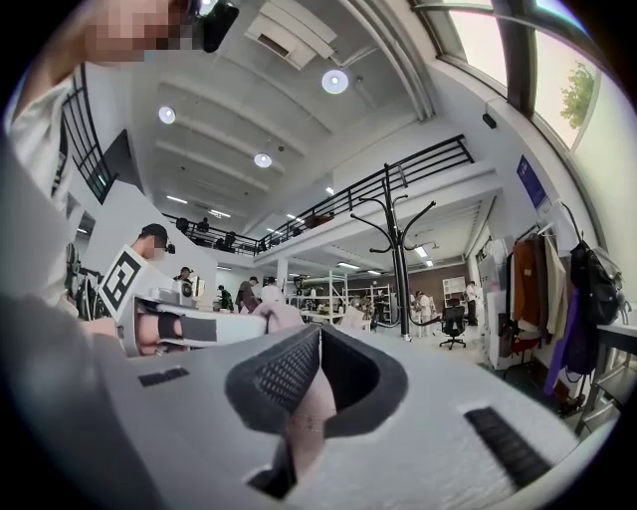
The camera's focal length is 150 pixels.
coat rack pixel: (399, 249)
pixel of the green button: not visible
